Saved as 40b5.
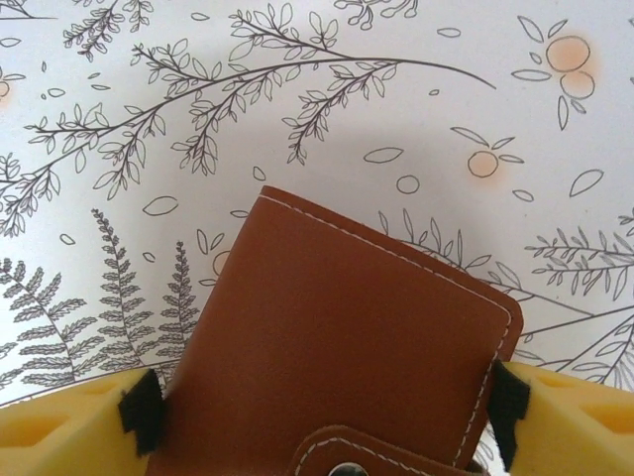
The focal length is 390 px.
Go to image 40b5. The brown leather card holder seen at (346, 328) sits 1.7cm from the gripper's fingertips.
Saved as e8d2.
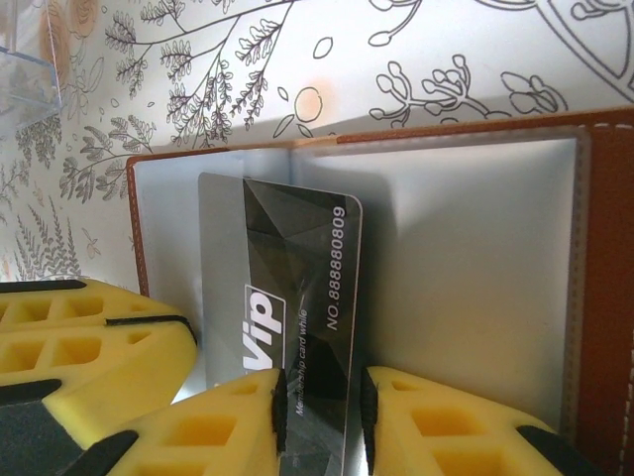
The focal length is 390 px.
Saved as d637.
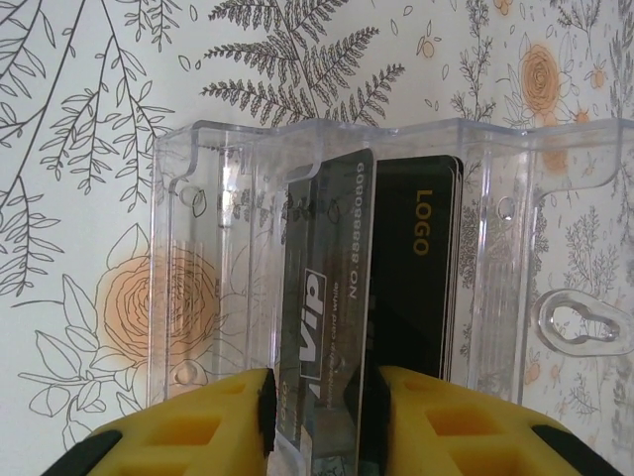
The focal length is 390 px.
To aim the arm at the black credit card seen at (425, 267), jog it 2.5cm to the right and 2.5cm up.
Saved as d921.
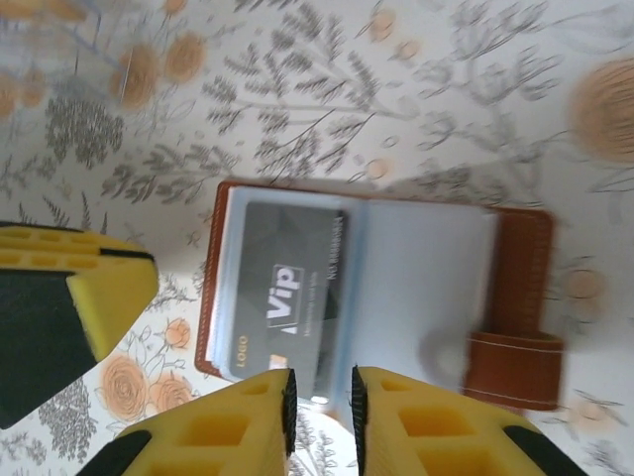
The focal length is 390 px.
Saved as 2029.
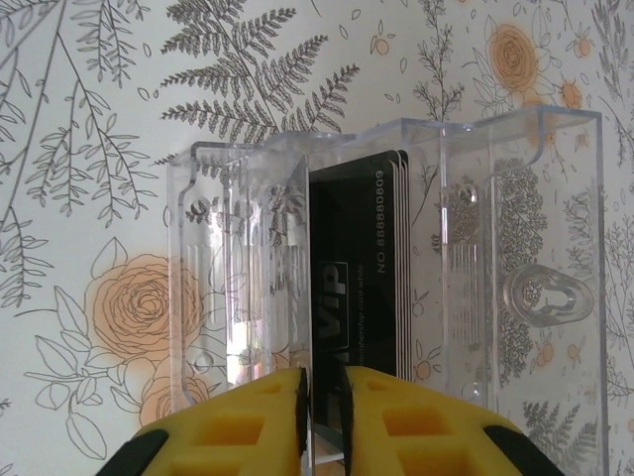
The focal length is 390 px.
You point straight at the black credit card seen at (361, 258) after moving 1.1cm to the right and 2.2cm up.
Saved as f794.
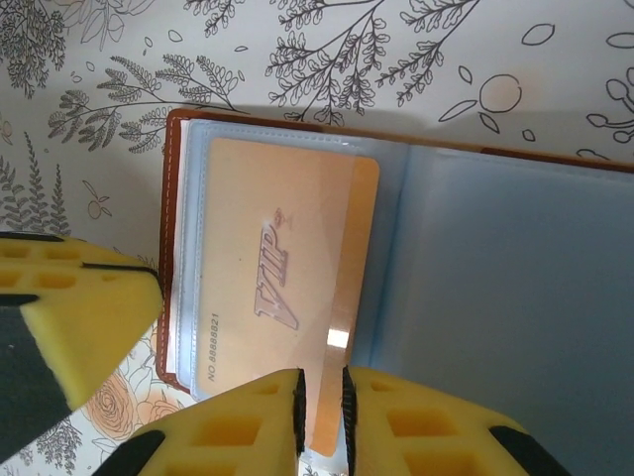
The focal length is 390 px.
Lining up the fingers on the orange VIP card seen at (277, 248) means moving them 1.3cm to the left and 2.3cm up.
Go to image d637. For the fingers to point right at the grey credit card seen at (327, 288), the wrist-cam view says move up.
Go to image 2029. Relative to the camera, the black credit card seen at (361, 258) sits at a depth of 10.6cm.
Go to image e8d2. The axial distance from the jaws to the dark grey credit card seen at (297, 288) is 0.7cm.
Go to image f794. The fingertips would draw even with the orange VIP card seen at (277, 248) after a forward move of 2.9cm.
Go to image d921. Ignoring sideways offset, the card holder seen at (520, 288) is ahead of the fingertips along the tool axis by 5.5cm.
